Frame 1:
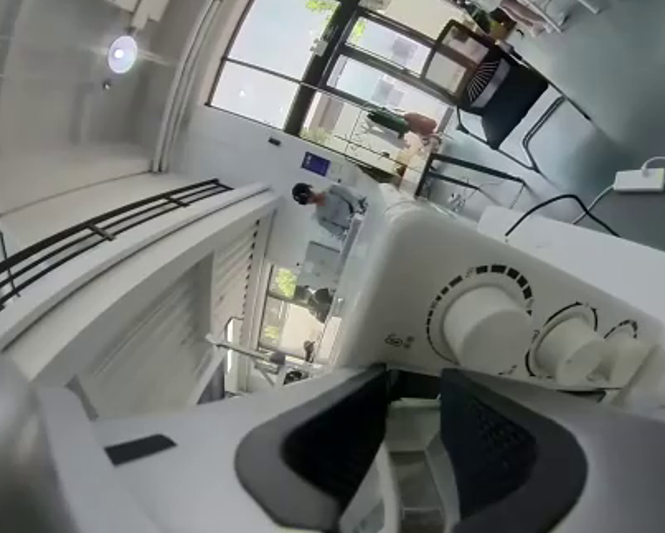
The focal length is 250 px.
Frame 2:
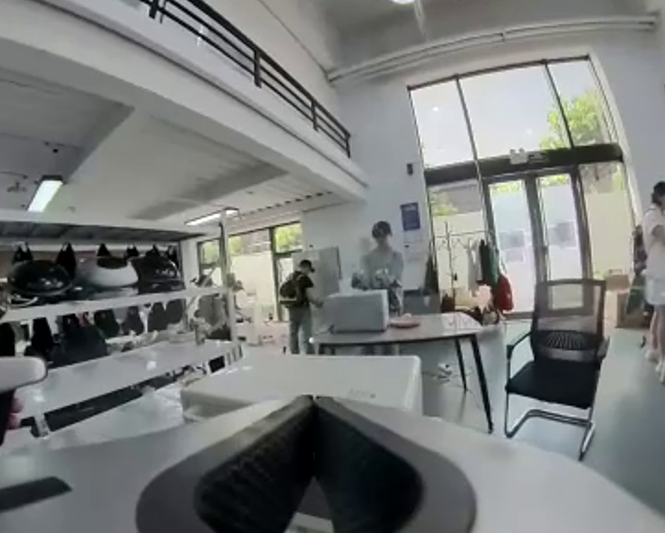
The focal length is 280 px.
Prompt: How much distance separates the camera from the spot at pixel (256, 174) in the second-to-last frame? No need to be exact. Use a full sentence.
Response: In camera coordinates, the spot at pixel (256, 174) in the second-to-last frame has a depth of 4.6 m.

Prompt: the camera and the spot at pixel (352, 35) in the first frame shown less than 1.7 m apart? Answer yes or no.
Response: no

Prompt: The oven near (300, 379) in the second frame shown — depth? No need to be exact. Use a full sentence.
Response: The camera is separated from the oven near (300, 379) in the second frame shown by 0.5 m.

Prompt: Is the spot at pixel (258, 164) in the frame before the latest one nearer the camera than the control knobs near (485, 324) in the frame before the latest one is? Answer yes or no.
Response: no

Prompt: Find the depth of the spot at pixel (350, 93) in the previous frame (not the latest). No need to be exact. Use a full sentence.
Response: Relative to the camera, the spot at pixel (350, 93) in the previous frame (not the latest) sits at a depth of 3.9 m.

